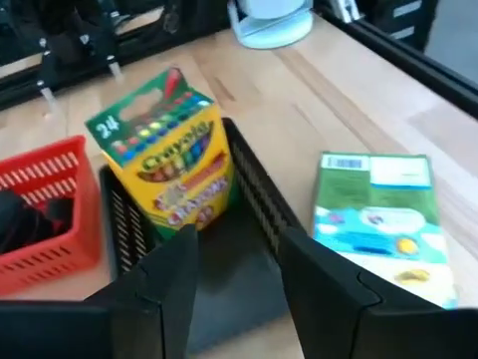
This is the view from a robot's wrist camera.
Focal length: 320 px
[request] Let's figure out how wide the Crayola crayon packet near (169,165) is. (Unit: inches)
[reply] Somewhere near 2.9 inches.
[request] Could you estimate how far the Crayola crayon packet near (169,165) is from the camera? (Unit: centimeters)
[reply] Somewhere near 19.8 centimeters.
